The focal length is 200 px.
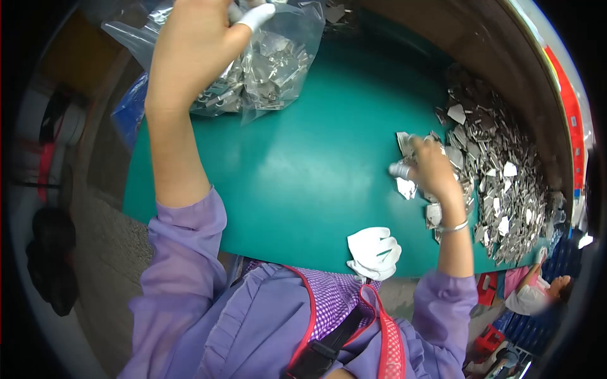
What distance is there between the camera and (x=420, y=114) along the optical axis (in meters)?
0.36

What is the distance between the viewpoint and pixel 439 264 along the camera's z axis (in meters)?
0.26

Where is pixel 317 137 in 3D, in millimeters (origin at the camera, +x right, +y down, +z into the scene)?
(22, -94, 329)

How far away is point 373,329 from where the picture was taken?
0.586 feet

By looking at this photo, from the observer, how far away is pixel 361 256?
1.046 ft

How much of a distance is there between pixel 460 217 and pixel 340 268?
224 mm

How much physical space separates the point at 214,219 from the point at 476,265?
0.71 m

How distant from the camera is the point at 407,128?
1.171 feet

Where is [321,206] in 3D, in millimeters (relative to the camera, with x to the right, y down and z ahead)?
(29, 25, 329)

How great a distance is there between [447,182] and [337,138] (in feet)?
0.66

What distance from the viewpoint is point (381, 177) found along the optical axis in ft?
1.14

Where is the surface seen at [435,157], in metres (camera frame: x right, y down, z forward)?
(0.201, -0.052, 0.246)

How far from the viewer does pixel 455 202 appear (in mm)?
215

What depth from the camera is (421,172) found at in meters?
0.26

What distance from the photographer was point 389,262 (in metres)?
0.33
